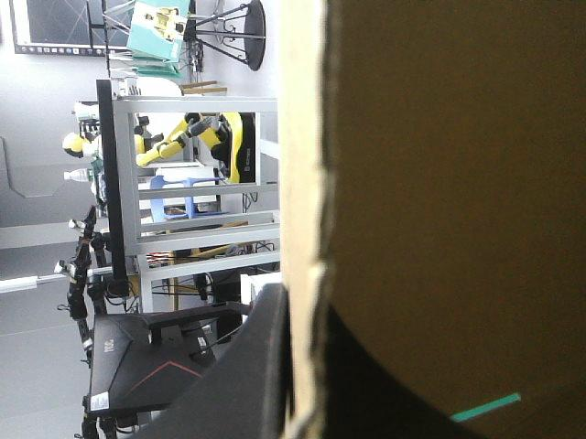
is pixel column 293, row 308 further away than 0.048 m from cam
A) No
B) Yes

B)

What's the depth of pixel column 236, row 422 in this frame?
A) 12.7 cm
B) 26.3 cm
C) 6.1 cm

C)

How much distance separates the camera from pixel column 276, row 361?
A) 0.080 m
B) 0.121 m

A)

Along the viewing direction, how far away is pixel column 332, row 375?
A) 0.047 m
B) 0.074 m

B)

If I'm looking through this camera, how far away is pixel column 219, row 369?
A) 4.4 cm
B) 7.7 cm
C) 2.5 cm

B)

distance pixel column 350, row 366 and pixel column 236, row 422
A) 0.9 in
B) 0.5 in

A)

